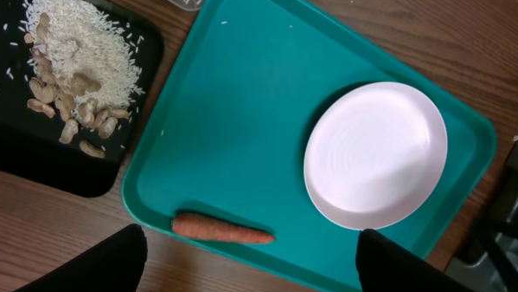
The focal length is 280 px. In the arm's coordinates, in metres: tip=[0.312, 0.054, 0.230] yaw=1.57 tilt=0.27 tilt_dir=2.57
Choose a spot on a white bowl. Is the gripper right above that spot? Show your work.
White bowl: at (377, 149)
Spot straight below the gripper: (221, 123)
Error right in the picture ≈ 0.194 m
Error up in the picture ≈ -0.036 m
Picture right, in the arm's axes = (cos(yaw), sin(yaw)) = (cos(1.57), sin(1.57)) = (0.001, 1.000)
Picture up, in the arm's axes = (-sin(yaw), cos(yaw)) = (-1.000, 0.001)
Move = error right × picture right + error up × picture up = 0.194 × (0.001, 1.000) + (-0.036) × (-1.000, 0.001) = (0.036, 0.194) m
Target = tip + move = (0.312, 0.054) + (0.036, 0.194) = (0.348, 0.248) m
Distance to move = √(0.036² + 0.194²) = 0.197 m
Lined up (within 0.02 m)? 0.197 ≥ 0.02, so no
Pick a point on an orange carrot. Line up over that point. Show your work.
Orange carrot: at (196, 226)
Spot straight below the gripper: (221, 123)
Error right in the picture ≈ -0.032 m
Error up in the picture ≈ -0.119 m
Picture right, in the arm's axes = (cos(yaw), sin(yaw)) = (cos(1.57), sin(1.57)) = (0.001, 1.000)
Picture up, in the arm's axes = (-sin(yaw), cos(yaw)) = (-1.000, 0.001)
Move = error right × picture right + error up × picture up = -0.032 × (0.001, 1.000) + (-0.119) × (-1.000, 0.001) = (0.119, -0.032) m
Target = tip + move = (0.312, 0.054) + (0.119, -0.032) = (0.431, 0.022) m
Distance to move = √(0.119² + (-0.032)²) = 0.123 m
Lined up to begin with (within 0.02 m)? 0.123 ≥ 0.02, so no
